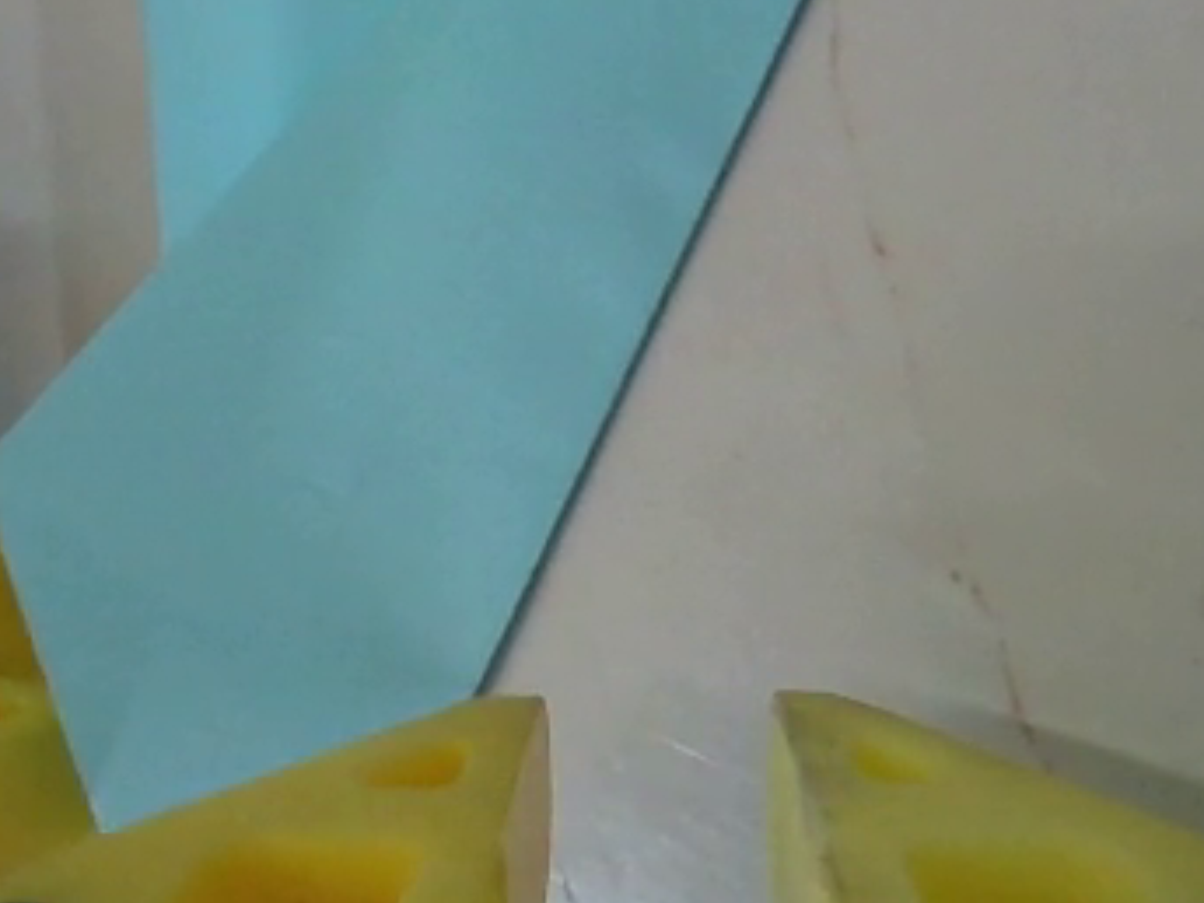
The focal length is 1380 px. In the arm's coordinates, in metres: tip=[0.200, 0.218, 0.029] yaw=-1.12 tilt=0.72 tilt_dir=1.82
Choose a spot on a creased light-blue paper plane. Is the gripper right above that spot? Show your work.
Creased light-blue paper plane: pixel (278, 509)
Where the gripper would land: (817, 644)
Gap right in the picture ≈ -0.058 m
Gap up in the picture ≈ -0.005 m (measured parallel to the ground, though from here the point appears above the landing spot)
Picture right, in the arm's axes = (cos(yaw), sin(yaw)) = (cos(-1.12), sin(-1.12)) = (0.436, -0.900)
Picture up, in the arm's axes = (-sin(yaw), cos(yaw)) = (0.900, 0.436)
Move = gap right × picture right + gap up × picture up = -0.058 × (0.436, -0.900) + (-0.005) × (0.900, 0.436) = (-0.030, 0.050) m
Target = tip + move = (0.200, 0.218) + (-0.030, 0.050) = (0.170, 0.268) m
Distance to move = √((-0.030)² + 0.050²) = 0.058 m
Lined up (within 0.02 m)? 0.058 ≥ 0.02, so no
